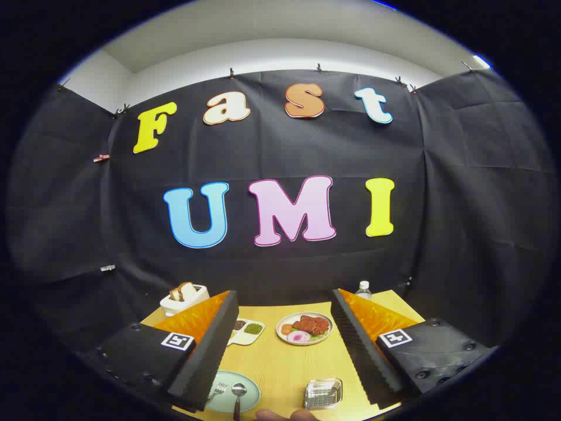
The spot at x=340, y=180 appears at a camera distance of 0.749 metres.
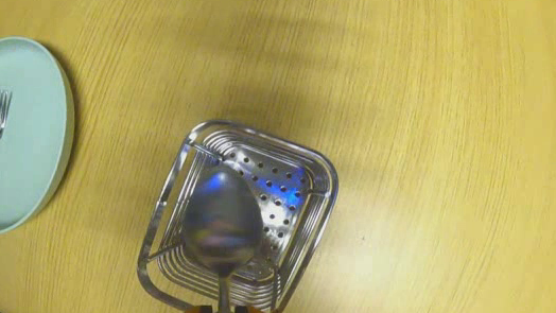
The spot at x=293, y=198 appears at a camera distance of 0.257 metres.
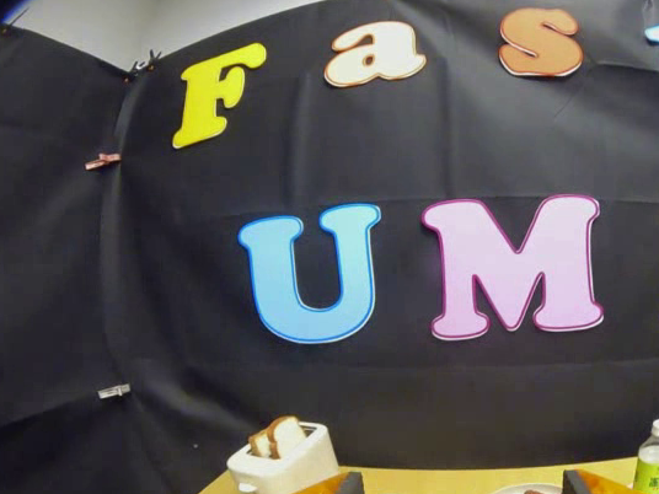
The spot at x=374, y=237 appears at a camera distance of 0.785 metres.
